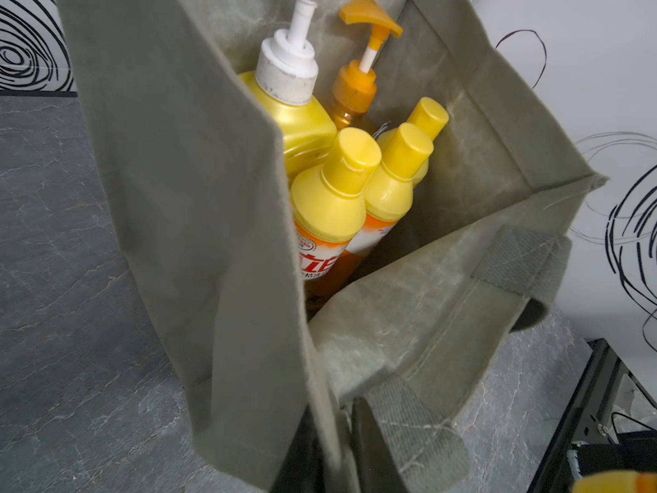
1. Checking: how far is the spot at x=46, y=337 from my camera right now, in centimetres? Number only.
25.1
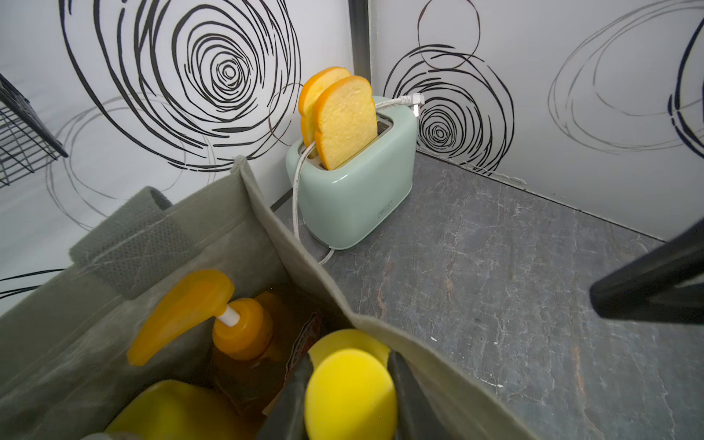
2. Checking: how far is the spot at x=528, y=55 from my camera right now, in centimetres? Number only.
40.2
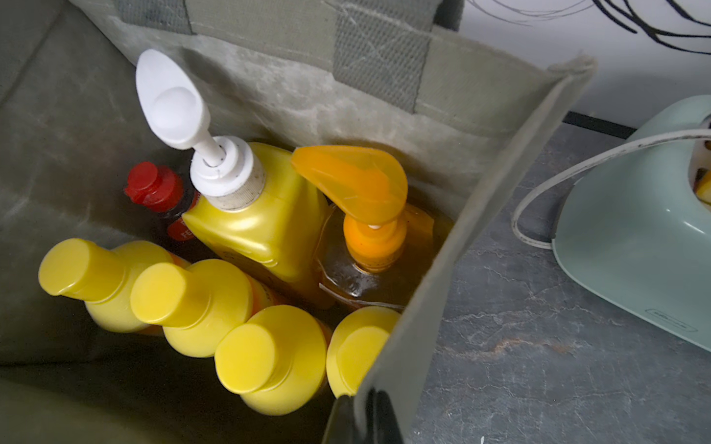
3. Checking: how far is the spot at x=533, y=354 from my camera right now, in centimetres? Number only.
34.7
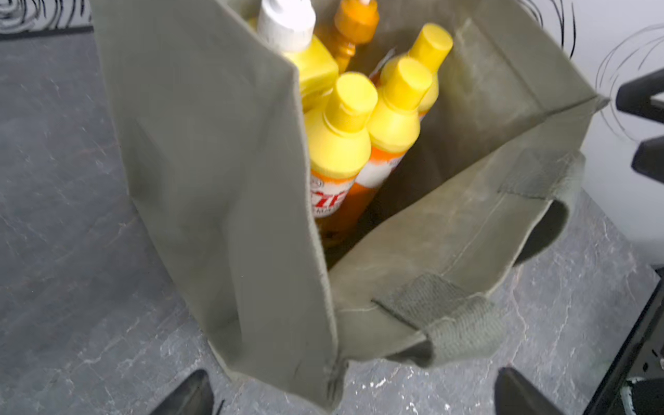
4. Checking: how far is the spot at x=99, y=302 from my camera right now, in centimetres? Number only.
33.5
